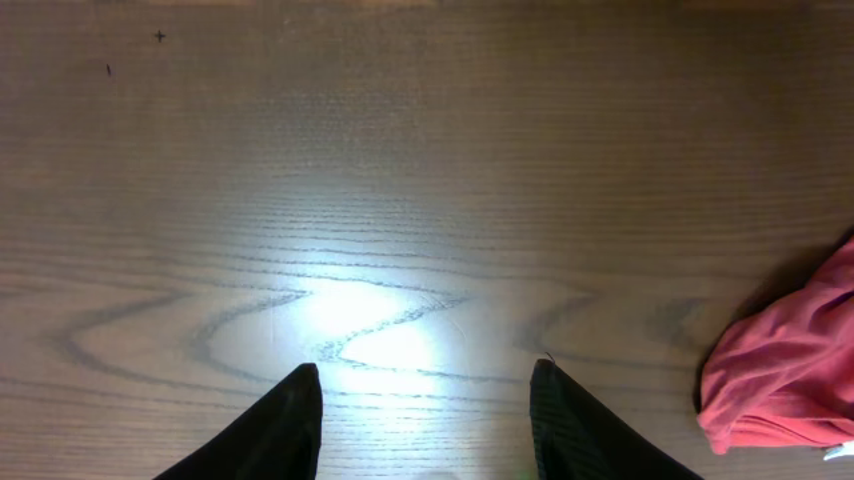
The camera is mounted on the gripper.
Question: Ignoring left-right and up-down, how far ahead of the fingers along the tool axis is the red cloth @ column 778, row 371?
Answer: 14.9 centimetres

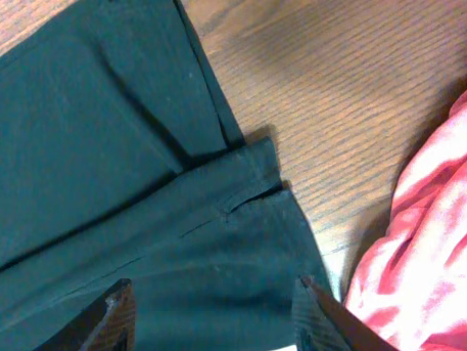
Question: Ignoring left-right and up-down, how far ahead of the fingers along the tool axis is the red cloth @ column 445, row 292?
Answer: 9.3 centimetres

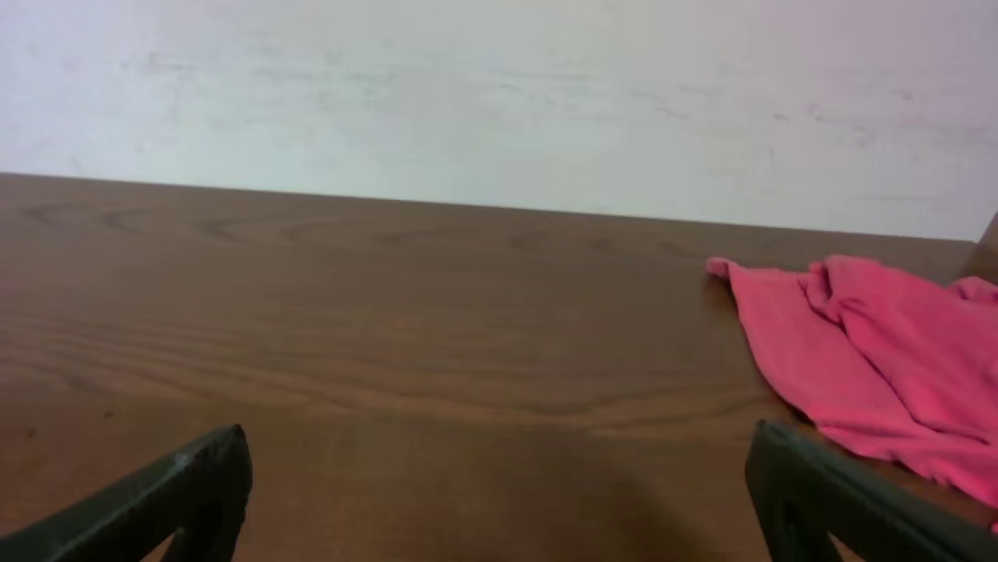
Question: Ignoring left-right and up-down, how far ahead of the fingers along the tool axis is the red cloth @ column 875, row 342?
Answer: 27.9 centimetres

